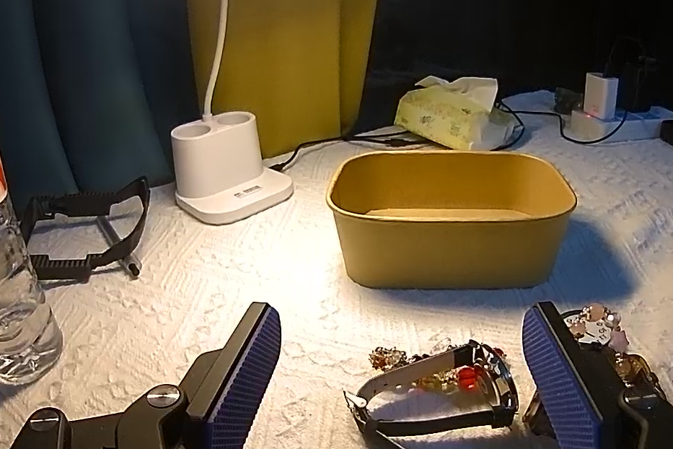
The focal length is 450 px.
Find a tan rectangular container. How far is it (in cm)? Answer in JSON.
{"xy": [461, 202], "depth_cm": 37.1}
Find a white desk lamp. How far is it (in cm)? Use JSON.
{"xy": [224, 182], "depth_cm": 39.8}
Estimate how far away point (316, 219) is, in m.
0.375
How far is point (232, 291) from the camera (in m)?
0.278
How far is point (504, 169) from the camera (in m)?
0.357
